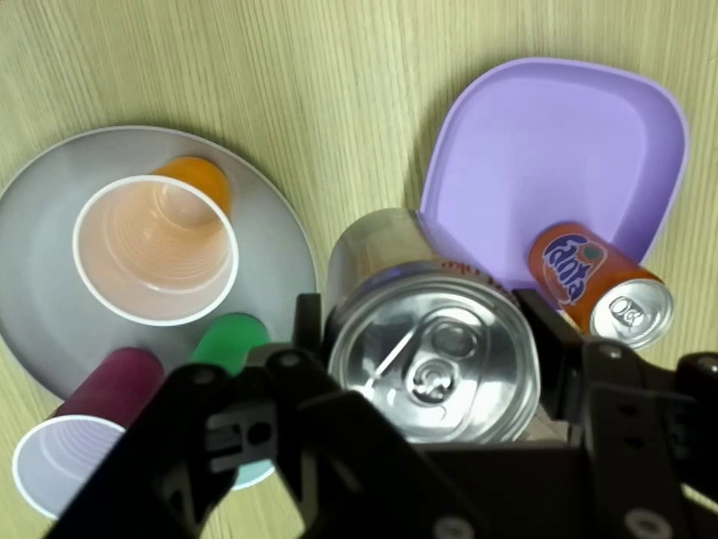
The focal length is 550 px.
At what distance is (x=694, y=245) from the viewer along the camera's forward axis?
0.474 meters

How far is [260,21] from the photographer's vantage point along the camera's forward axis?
0.376 meters

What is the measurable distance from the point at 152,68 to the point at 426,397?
0.335 m

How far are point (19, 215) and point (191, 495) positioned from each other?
39.5 cm

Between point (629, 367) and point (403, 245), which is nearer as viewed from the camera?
point (629, 367)

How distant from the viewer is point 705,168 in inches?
17.65

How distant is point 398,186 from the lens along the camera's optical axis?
430 mm

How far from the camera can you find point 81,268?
0.303 meters

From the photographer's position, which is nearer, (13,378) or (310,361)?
(310,361)

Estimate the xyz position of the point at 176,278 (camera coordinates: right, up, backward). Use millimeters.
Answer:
(-121, -6, -355)

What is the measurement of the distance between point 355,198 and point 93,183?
0.660 feet

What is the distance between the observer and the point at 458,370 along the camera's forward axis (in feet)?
0.483

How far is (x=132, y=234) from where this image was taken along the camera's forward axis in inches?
14.11

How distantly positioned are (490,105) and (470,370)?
31.1 centimetres

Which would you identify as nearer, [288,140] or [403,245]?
[403,245]

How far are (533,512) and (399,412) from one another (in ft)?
0.214

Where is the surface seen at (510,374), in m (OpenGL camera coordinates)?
(0.039, -0.027, -0.147)

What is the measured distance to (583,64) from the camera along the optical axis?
39.1cm

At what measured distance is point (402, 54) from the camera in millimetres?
394

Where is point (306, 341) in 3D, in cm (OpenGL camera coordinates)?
(-1.3, -1.8, -13.5)

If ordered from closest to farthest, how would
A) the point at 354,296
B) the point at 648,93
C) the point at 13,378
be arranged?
the point at 354,296
the point at 648,93
the point at 13,378

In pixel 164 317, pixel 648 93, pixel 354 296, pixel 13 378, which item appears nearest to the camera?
pixel 354 296

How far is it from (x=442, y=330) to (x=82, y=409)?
1.000 ft
